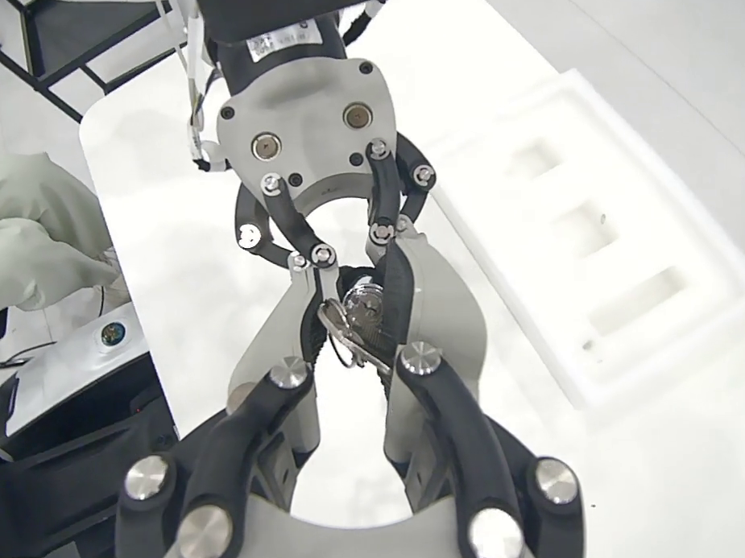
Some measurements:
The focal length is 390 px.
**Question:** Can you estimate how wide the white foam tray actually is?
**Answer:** approximately 8.4 inches

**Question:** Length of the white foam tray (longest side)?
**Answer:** approximately 12.1 inches

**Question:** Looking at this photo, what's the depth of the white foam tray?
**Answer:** approximately 14.2 inches

